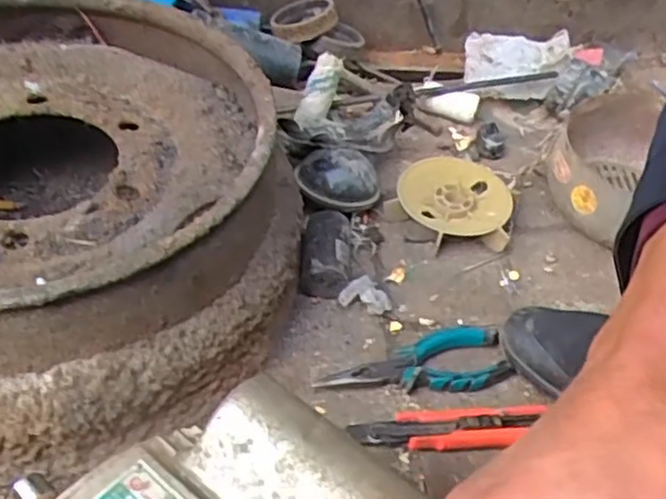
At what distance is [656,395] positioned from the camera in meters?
0.208

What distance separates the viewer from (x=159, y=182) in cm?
56.3

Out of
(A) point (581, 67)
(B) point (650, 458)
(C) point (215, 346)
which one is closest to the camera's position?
(B) point (650, 458)

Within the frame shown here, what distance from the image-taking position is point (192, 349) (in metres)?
0.486

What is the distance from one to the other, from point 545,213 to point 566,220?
0.075 ft

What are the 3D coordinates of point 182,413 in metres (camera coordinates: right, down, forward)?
(-0.110, 0.120, 0.510)

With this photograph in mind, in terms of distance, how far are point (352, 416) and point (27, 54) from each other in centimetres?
45.9

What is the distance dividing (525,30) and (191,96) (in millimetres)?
516

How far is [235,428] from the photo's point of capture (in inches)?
12.73

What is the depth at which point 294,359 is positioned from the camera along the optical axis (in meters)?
0.581

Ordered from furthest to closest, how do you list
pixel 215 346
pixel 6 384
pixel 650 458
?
pixel 215 346 > pixel 6 384 > pixel 650 458

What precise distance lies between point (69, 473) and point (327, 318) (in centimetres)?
24.0

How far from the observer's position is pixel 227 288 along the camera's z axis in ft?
1.696

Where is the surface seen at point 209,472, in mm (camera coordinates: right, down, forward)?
(-58, 104, 324)

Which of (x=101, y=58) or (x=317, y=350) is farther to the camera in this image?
(x=101, y=58)

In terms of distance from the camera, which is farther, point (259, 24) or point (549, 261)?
point (259, 24)

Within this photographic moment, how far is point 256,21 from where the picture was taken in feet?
2.865

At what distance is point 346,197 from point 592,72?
0.372 m

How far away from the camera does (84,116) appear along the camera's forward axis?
63.1cm

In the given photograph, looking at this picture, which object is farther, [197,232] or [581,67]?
[581,67]

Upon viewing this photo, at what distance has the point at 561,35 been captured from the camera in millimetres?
840

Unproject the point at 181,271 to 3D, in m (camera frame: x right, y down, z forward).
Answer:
(-0.099, 0.014, 0.455)
